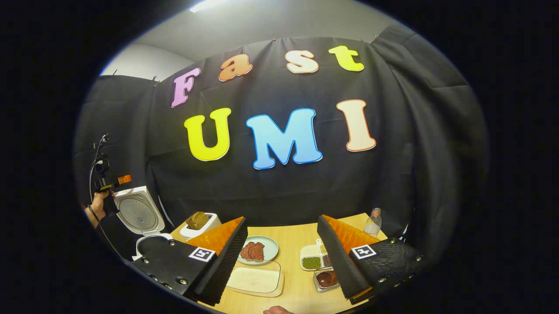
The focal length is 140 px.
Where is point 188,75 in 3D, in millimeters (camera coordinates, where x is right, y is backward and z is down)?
(-657, -651, -679)

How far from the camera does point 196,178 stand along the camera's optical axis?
703 millimetres

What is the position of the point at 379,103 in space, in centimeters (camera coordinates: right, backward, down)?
(57.1, -60.1, -37.1)

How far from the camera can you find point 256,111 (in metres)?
0.660

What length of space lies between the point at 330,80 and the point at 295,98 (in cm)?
25.1

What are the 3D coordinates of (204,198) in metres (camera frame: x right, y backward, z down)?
(-0.455, -0.713, 0.257)

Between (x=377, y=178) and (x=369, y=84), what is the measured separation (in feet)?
2.063

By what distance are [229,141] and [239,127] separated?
97mm

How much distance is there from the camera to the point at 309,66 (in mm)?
628

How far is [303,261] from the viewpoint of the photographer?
0.372m

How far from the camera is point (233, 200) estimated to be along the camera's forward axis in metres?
0.704

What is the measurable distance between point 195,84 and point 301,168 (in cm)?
88.9

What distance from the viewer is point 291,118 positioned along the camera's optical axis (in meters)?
0.655

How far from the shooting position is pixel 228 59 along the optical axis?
635mm

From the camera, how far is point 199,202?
719 mm

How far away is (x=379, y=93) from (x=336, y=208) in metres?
0.802

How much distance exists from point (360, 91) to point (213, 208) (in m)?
1.153

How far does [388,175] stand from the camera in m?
0.608
